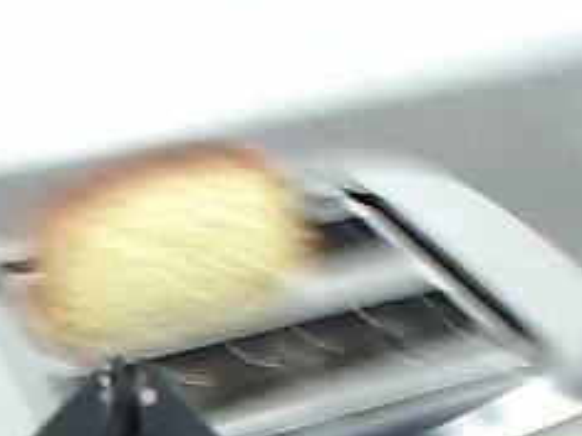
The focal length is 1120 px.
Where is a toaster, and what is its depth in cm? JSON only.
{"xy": [434, 392], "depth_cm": 34.8}
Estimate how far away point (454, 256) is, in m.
0.410
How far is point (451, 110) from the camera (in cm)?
89.1
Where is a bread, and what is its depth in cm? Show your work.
Pixel: (164, 244)
Opposite edges: (31, 292), (298, 203)
Size in the image = √((298 - 31)² + (292 - 203)²) = 281 px
Actual size ≈ 10.0 cm
Depth = focal length × actual size / size in the image = 1120 × 10.0 / 281 = 39.9 cm
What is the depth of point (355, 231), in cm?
42.6
